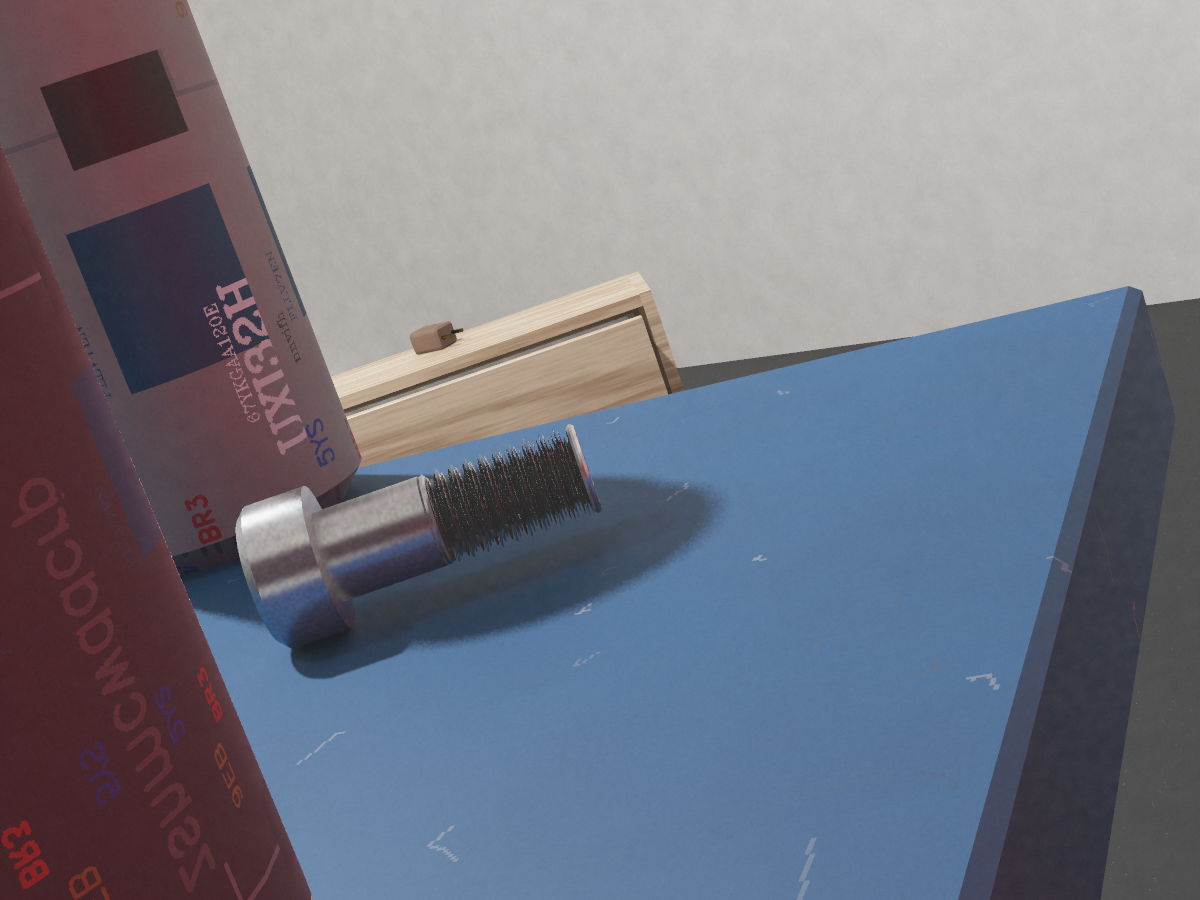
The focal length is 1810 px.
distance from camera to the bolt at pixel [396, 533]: 290 millimeters
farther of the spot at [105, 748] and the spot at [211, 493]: The spot at [211, 493]
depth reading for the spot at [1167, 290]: 3811 millimeters
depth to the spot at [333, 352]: 5663 millimeters
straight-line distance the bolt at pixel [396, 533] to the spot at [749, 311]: 4289 millimeters
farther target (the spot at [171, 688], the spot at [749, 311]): The spot at [749, 311]
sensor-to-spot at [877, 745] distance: 196 millimeters
